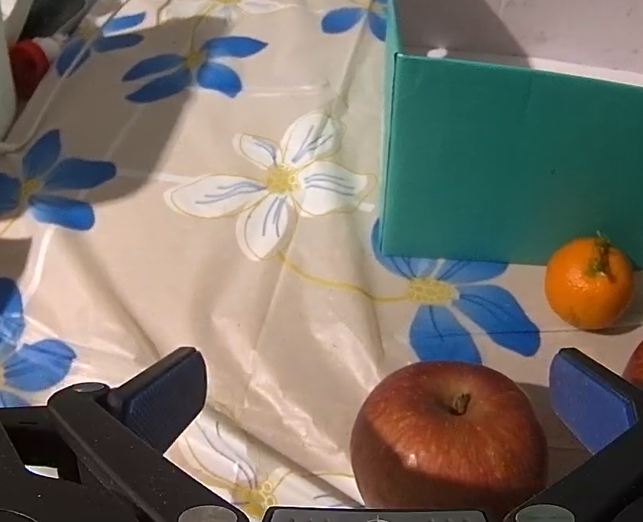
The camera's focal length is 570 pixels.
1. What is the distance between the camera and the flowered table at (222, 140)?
Its depth is about 13 inches.
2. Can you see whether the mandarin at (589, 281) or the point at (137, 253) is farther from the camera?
The farther one is the point at (137, 253).
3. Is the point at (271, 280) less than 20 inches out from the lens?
yes
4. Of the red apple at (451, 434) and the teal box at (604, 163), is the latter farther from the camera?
yes
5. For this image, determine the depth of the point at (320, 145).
Close to 12 inches.
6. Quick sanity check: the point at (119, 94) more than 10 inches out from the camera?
yes
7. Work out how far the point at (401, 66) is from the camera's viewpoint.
Maybe 8 inches.
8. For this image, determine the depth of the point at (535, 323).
I'd estimate 10 inches.
